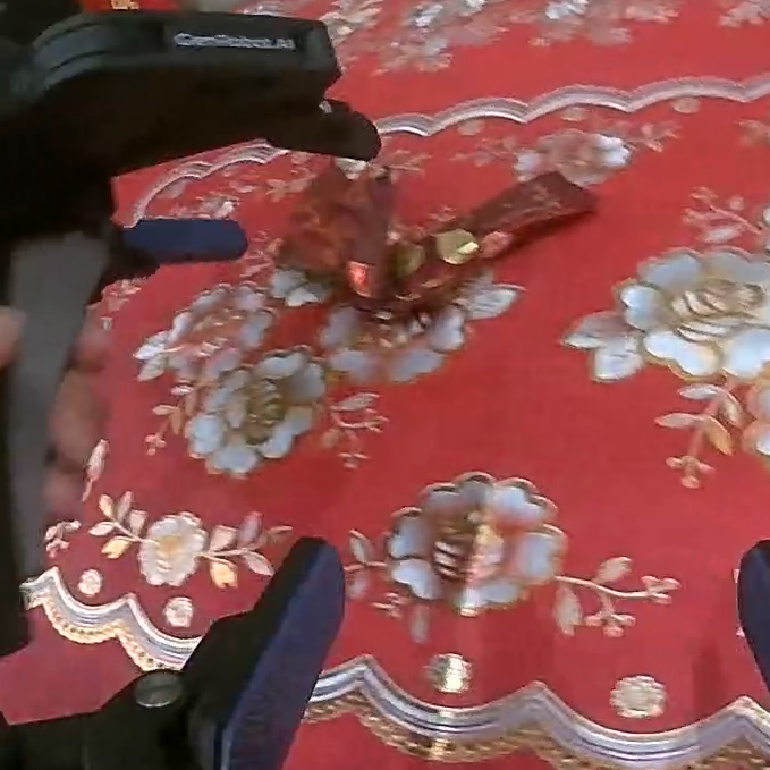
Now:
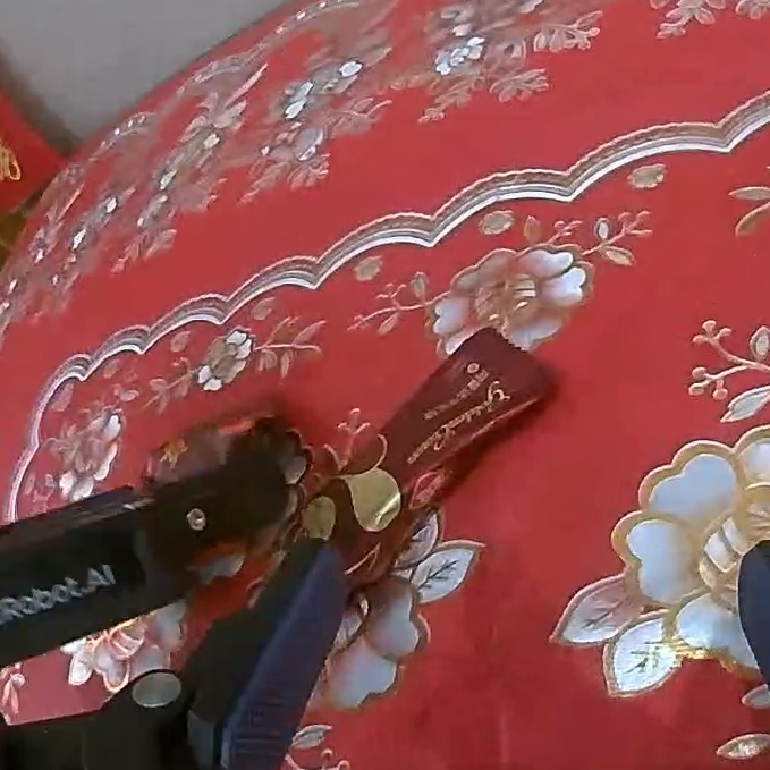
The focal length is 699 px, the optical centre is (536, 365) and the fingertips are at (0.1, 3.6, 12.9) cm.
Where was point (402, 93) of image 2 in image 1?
[517, 25]
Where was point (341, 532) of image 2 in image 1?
[426, 263]
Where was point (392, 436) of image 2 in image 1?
[476, 214]
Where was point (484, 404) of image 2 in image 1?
[544, 207]
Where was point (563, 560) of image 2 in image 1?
[575, 301]
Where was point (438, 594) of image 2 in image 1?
[483, 314]
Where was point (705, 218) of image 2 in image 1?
[718, 134]
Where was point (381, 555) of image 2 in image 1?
[450, 284]
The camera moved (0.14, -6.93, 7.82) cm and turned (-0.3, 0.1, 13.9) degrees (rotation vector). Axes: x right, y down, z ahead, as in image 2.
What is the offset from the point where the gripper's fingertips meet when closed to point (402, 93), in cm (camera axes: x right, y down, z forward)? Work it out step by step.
Match in image 1: (517, 25)
Lens distortion: too large to triangulate
Depth ≈ 29.8 cm
Right of the camera ≈ -6.1 cm
Down from the camera ≈ -12.4 cm
From the fingertips = (right, down, depth) - fingertips = (-6.1, -12.4, 29.8) - (0.1, 3.6, 12.9) = (-6.2, -16.0, 16.9) cm
Between the fingers? no
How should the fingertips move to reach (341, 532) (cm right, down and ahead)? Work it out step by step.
Match in image 1: (426, 263)
Lens distortion: small
With the camera's turn undone = (426, 263) rotated by (0.3, -0.1, -13.9) degrees = (403, 289)
Shift in y = 289 - 532 = -243 px
Pixels from centre = 289 - 365 = -76 px
Depth = (focal length * move down - pixels from centre * move ahead) / shift = (699 * (-6.93) - (-76) * 7.82) / (-243) = (-4844.07 - (-594.32)) / (-243) = -4249.75 / (-243) = 17.5 cm
Right of the camera ≈ -5.1 cm
Down from the camera ≈ 4.4 cm
From the fingertips = (right, down, depth) - fingertips = (-5.1, 4.4, 17.5) - (0.1, 3.6, 12.9) = (-5.2, 0.8, 4.6) cm
Between the fingers? no
